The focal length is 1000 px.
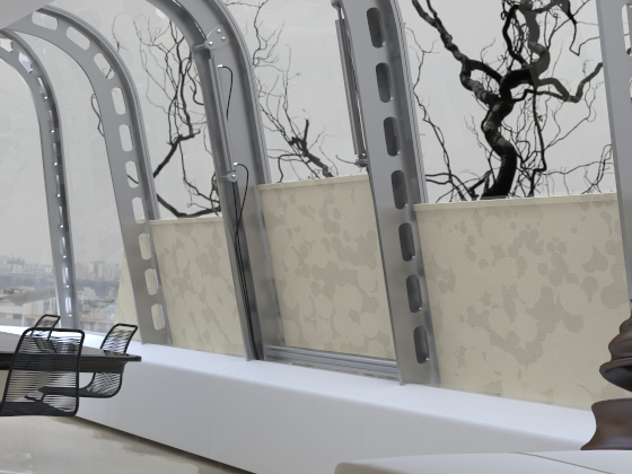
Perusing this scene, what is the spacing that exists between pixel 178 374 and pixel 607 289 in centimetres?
336

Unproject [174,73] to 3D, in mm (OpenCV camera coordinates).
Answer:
(-1056, -1213, 7458)

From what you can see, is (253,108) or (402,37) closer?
(402,37)

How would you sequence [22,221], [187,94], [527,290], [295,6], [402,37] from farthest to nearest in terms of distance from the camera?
1. [22,221]
2. [187,94]
3. [295,6]
4. [402,37]
5. [527,290]

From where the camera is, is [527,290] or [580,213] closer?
[580,213]

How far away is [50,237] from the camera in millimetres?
9271

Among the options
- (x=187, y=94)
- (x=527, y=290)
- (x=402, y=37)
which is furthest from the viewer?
(x=187, y=94)

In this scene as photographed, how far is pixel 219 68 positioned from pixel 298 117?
0.65m

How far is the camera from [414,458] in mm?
1793

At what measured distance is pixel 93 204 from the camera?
900cm

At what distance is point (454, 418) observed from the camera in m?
4.96

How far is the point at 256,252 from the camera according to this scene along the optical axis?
268 inches

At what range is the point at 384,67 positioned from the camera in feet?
18.7

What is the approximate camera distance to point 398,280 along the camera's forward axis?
562 cm

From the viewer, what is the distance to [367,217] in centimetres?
598

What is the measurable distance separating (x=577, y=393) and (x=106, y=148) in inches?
173

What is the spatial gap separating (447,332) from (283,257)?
4.89 ft

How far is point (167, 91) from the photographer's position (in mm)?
7611

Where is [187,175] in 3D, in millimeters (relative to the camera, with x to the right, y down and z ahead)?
(-977, -468, 7607)

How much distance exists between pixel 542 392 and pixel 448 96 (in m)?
1.61

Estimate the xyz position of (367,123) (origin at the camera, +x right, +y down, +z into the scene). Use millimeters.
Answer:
(274, -612, 5498)

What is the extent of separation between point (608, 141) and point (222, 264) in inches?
133

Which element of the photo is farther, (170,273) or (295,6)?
(170,273)
